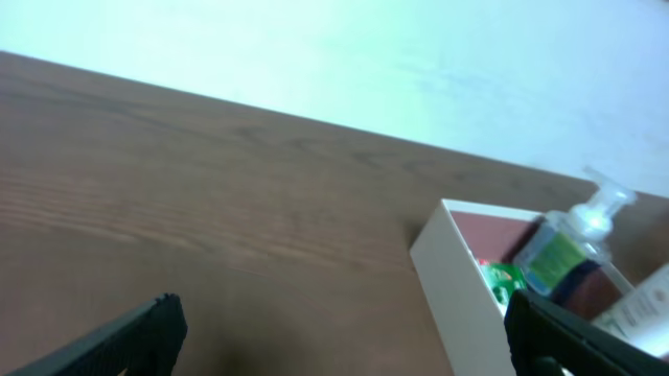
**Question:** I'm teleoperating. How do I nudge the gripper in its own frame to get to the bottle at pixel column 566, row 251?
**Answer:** 25.6cm right; 15.6cm down; 23.6cm forward

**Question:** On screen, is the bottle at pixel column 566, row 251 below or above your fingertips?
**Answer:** Above

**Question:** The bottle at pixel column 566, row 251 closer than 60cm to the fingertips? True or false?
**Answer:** True

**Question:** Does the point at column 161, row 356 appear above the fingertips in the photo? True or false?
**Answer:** False

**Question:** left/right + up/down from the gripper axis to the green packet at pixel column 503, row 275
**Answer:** 19.4cm right; 19.3cm down

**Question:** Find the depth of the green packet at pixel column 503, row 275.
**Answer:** 39.4cm

